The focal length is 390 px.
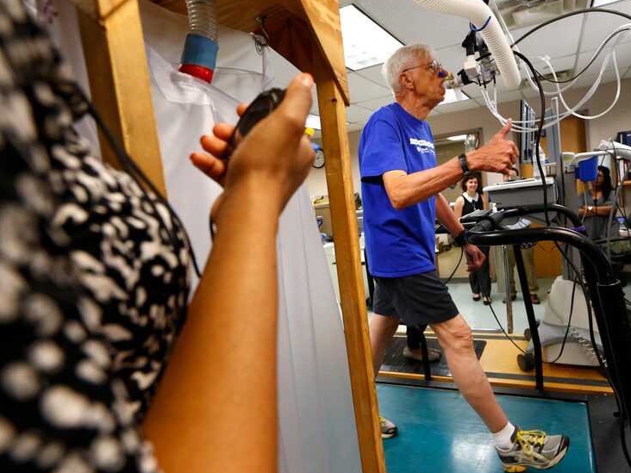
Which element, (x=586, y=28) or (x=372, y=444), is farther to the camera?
(x=586, y=28)

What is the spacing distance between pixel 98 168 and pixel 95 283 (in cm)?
13

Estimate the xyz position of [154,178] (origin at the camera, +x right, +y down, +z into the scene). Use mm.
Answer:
(-240, -87, 600)

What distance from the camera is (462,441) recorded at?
1.75 metres

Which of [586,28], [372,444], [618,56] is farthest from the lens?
[618,56]

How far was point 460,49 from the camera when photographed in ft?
13.3

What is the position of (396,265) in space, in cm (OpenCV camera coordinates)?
(34, 12, 167)

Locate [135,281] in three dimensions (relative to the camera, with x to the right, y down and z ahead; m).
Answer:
(-0.17, 0.04, 0.37)

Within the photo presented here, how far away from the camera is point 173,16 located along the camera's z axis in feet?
3.35

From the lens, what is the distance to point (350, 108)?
5.93 m

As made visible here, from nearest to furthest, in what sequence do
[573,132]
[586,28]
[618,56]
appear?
[586,28] → [618,56] → [573,132]

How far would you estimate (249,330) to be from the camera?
357mm

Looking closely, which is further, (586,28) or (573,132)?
(573,132)

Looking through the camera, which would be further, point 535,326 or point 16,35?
point 535,326

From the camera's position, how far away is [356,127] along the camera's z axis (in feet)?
24.8

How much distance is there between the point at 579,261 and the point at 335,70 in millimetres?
2304

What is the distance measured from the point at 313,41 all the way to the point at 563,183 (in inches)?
85.8

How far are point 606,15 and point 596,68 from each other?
1.82 metres

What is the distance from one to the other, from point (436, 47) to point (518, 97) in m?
2.99

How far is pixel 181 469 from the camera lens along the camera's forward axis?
0.33 metres

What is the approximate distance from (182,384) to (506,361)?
2.52 metres

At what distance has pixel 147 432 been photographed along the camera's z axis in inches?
14.9

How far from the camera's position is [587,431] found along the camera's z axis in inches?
66.6
